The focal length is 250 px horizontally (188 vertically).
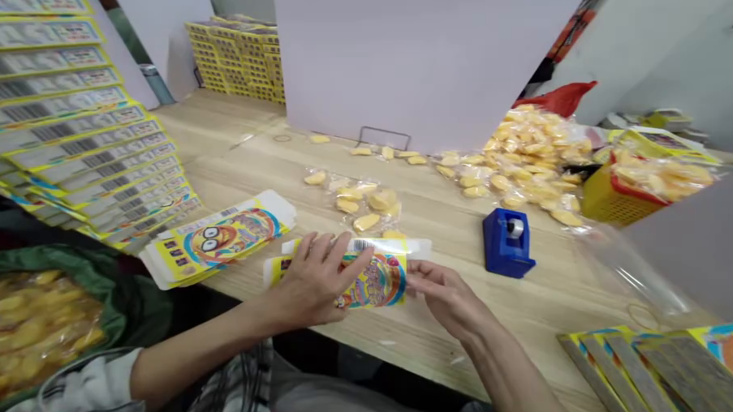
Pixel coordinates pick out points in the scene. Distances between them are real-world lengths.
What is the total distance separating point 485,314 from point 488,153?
0.554 meters

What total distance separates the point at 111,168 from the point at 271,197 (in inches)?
9.71

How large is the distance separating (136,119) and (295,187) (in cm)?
32.1

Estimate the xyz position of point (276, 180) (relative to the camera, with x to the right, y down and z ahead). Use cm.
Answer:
(-21.6, -8.3, 60.2)

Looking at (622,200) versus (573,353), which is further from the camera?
(622,200)

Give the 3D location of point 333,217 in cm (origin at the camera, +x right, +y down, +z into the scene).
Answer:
(-6.8, 2.9, 52.6)

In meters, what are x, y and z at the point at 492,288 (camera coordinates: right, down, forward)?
(0.216, 0.182, 0.472)

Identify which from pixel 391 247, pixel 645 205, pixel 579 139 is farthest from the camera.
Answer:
pixel 579 139

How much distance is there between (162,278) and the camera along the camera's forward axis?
1.285 ft

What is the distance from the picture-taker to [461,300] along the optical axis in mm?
299

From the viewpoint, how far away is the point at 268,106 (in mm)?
873

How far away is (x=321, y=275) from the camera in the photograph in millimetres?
316

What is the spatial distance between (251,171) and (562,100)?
1.332 m

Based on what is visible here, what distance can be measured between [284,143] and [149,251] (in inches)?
17.74

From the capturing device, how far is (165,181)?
42.8 cm

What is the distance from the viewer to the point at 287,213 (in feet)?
1.644

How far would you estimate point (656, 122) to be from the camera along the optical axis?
178.7cm

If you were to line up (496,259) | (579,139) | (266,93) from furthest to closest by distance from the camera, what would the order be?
(266,93) > (579,139) > (496,259)

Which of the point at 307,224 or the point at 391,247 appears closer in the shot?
the point at 391,247

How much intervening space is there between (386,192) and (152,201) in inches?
16.87

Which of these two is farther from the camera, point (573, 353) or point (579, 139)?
point (579, 139)

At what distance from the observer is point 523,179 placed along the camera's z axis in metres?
0.652

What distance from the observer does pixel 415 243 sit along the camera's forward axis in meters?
0.374
